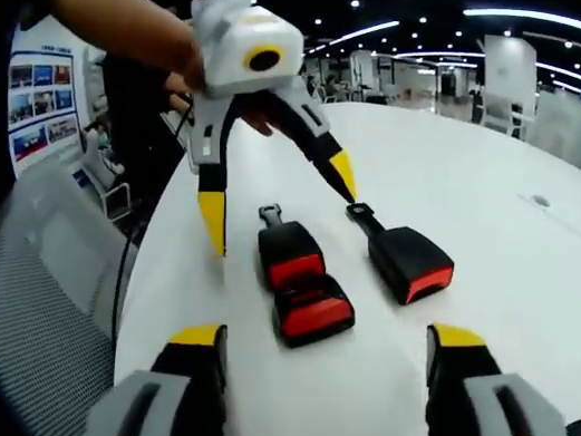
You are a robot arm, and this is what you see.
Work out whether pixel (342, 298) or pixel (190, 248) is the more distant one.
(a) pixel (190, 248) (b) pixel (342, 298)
a
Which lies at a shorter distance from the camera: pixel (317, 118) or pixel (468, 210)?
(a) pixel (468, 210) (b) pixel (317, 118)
b
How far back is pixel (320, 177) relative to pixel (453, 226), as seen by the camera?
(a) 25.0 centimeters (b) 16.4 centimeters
b
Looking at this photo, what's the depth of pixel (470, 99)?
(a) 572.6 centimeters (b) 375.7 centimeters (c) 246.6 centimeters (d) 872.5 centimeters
b
